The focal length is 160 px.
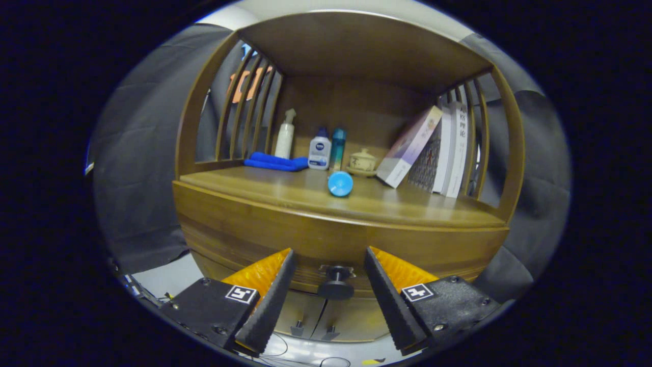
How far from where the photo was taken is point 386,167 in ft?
1.22

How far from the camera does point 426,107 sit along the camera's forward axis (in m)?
0.42

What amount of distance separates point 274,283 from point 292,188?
145 mm

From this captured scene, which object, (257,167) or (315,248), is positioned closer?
(315,248)

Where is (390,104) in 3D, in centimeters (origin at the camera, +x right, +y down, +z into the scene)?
(19.3, -29.9, 43.5)

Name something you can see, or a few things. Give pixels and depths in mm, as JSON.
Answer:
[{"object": "folded blue cloth", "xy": [275, 161], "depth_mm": 364}, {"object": "blue ball", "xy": [340, 183], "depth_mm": 195}, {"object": "small lidded ceramic pot", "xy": [362, 161], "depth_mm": 401}, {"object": "white pump bottle", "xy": [285, 135], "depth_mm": 441}, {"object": "leaning book", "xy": [408, 147], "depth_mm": 303}, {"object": "white-and-blue bottle", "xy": [320, 149], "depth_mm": 443}]

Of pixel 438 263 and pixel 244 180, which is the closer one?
pixel 438 263

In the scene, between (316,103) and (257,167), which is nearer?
(257,167)

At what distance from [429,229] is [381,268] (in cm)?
7.8

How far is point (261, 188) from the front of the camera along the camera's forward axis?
18.9 cm

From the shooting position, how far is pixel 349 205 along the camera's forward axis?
172 mm

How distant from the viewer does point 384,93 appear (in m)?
0.43

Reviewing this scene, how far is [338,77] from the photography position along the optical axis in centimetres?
42.8

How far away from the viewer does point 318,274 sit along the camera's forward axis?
15.7 cm

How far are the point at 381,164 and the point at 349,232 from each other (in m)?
0.34

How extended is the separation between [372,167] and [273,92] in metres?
0.42

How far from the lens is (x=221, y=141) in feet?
0.88

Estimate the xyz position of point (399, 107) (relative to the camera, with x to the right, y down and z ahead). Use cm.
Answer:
(22.0, -29.1, 43.4)
